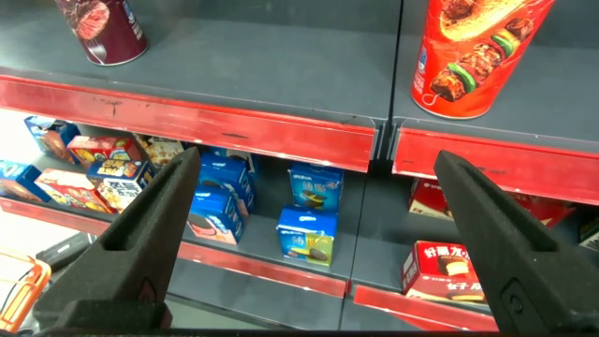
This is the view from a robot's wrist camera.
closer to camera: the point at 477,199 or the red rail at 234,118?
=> point at 477,199
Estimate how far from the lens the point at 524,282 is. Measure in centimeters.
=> 7.5
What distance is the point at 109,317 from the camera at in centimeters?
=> 6.1
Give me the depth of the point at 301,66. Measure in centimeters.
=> 31.2
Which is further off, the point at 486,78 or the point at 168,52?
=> point at 168,52
